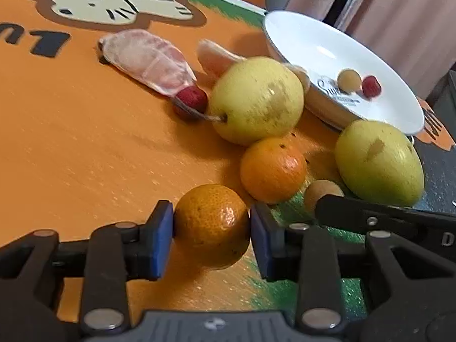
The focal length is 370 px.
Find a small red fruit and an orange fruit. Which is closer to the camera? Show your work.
Small red fruit: at (370, 87), depth ≈ 40.6 cm
Orange fruit: at (273, 172), depth ≈ 22.0 cm
Depths: 22.0 < 40.6
Answer: orange fruit
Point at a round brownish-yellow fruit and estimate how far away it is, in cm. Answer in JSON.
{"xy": [378, 164], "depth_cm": 24.5}
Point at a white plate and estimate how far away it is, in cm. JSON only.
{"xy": [301, 40], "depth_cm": 42.7}
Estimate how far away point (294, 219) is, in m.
0.23
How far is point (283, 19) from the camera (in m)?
0.41
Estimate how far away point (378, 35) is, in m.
1.65
